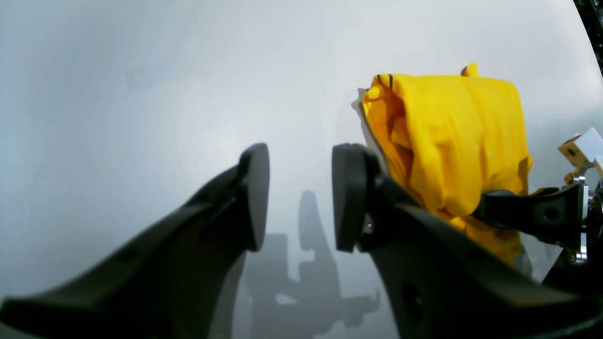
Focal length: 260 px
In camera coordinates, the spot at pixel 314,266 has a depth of 7.9 inches.
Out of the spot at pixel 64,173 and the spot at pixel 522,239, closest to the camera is the spot at pixel 64,173.
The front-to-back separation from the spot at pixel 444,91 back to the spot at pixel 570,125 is 11.2 inches.
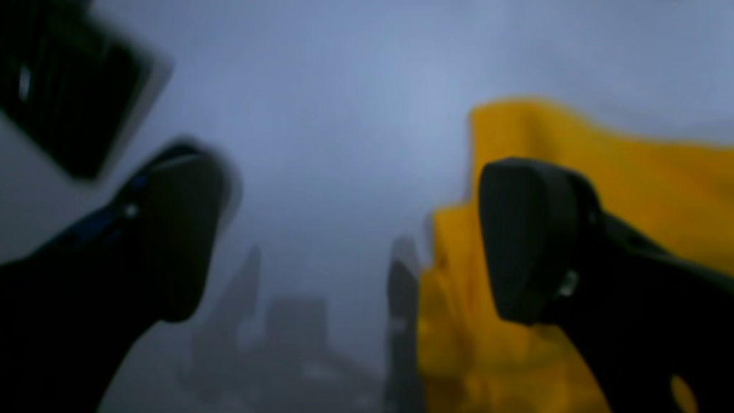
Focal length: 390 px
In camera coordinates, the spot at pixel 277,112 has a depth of 10.8 inches.
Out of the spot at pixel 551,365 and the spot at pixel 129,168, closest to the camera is the spot at pixel 551,365.
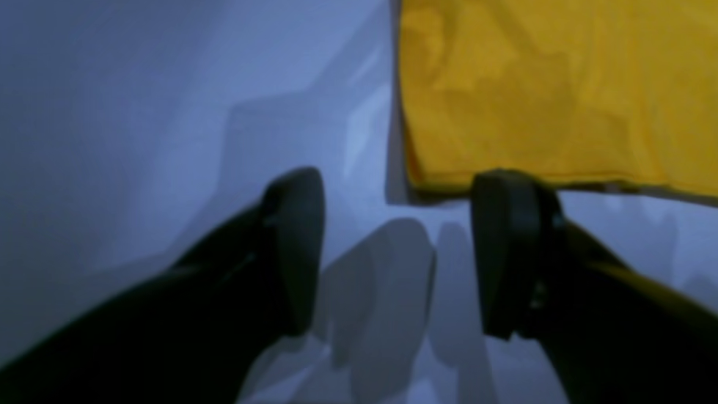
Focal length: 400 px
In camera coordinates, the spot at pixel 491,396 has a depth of 5.3 inches.
